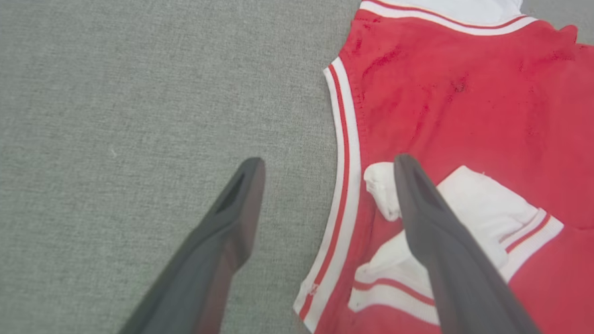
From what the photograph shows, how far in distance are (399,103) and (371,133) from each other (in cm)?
3.1

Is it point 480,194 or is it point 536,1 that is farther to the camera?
point 536,1

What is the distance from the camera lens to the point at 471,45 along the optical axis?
0.250 meters

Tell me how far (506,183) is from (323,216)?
0.130m

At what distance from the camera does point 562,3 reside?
302 millimetres

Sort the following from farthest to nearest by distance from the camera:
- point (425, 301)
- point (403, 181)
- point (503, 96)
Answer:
point (503, 96) → point (425, 301) → point (403, 181)

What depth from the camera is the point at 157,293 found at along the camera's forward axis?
0.069 metres

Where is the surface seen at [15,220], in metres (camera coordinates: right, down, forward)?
(-0.146, 0.027, 0.189)

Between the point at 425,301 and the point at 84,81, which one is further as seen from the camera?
the point at 84,81

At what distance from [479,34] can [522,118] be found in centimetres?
8.4

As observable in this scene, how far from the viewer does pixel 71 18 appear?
0.239m

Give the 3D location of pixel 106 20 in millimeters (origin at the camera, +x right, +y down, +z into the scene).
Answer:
(-133, -103, 239)

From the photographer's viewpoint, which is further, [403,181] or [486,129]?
[486,129]

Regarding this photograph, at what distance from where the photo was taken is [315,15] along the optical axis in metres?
0.254

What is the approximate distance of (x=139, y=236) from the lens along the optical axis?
189mm

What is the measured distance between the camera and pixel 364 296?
6.83 inches

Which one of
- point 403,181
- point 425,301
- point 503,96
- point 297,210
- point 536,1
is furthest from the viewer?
point 536,1

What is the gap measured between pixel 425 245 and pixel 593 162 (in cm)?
24.4

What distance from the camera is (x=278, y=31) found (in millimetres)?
244

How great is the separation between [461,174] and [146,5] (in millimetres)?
250

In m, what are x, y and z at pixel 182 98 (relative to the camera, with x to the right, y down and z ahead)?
(-0.073, -0.044, 0.219)

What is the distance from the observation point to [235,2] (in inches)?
9.95
